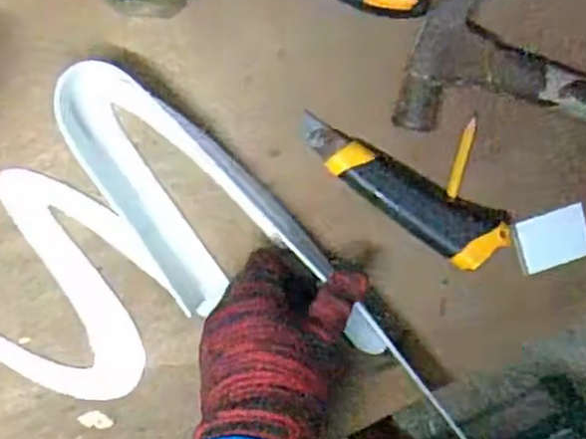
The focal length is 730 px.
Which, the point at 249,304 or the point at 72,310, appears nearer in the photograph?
the point at 249,304

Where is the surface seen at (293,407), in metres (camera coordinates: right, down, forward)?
(0.000, 0.104, 0.398)

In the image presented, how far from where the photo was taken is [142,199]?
19.77 inches

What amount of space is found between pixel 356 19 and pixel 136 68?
0.15 m

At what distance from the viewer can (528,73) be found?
491 millimetres

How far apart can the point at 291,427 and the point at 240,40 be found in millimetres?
264

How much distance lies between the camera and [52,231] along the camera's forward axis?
19.73 inches

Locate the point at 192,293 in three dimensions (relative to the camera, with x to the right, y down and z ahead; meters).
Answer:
(-0.069, 0.051, 0.504)

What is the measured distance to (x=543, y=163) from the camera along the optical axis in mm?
507

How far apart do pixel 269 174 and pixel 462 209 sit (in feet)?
0.45

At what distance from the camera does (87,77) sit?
0.48 m

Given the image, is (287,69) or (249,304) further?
(287,69)

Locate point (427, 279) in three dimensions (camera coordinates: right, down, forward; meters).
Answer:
(0.097, 0.043, 0.525)

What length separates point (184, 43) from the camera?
1.651 ft

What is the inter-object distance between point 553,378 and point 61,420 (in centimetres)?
35.5

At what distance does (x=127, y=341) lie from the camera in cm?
51.1

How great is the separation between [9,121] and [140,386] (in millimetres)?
203

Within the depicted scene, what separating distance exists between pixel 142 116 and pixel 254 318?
16.4 centimetres

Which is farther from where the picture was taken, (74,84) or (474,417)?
(474,417)

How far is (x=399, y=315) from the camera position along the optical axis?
525 millimetres

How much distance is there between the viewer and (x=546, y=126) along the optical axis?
1.637ft
